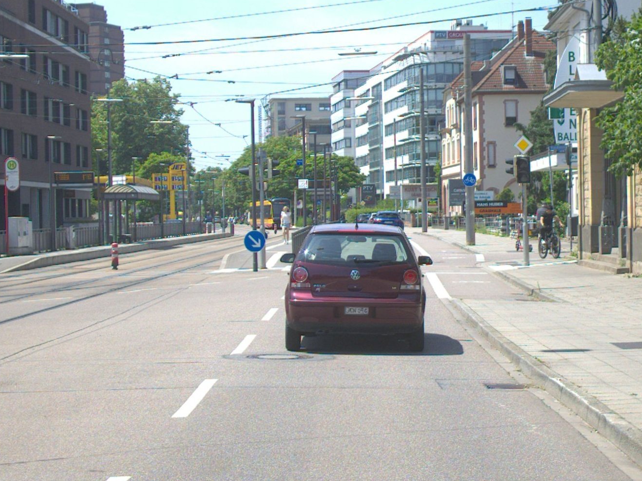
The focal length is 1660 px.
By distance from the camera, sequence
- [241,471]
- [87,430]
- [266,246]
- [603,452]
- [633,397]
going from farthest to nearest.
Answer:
[266,246] → [633,397] → [87,430] → [603,452] → [241,471]

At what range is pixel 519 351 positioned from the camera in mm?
18658

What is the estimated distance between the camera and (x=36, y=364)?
17.7 metres

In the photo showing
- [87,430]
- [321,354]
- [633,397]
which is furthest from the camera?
[321,354]

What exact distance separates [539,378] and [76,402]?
15.5ft

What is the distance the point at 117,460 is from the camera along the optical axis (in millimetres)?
10478

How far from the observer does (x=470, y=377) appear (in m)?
16.4

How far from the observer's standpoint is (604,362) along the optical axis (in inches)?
649

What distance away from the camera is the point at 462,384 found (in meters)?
15.8

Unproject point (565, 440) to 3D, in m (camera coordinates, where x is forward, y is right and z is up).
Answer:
(11.62, 1.71, -1.39)

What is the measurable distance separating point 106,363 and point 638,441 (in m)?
8.07

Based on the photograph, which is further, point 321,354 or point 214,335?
point 214,335

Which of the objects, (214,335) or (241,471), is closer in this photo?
(241,471)

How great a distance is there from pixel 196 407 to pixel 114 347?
6.58 metres

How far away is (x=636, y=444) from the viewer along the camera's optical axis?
10946mm

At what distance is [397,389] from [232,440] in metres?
3.85

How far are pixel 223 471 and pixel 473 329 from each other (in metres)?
12.9

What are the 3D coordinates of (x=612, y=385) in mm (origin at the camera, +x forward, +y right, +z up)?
(14492, 2544, -1256)

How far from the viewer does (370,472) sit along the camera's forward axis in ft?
33.1

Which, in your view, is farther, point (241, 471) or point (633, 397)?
point (633, 397)

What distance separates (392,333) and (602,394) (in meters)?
4.86

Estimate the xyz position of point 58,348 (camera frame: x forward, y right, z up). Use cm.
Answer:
(1989, -313, -128)

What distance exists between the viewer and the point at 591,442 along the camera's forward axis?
11590 mm
